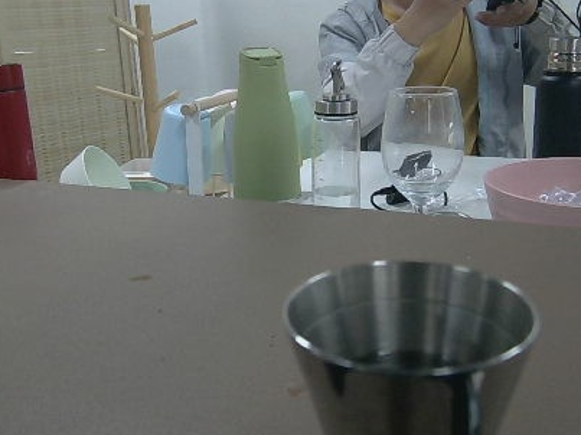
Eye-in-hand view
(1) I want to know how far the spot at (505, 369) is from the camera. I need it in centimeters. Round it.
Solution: 11 cm
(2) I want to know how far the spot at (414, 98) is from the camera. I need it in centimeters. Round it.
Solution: 60 cm
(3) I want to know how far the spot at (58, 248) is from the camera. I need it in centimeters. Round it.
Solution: 52 cm
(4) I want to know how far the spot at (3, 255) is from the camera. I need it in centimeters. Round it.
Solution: 51 cm
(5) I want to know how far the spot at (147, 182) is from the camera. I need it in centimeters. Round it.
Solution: 88 cm
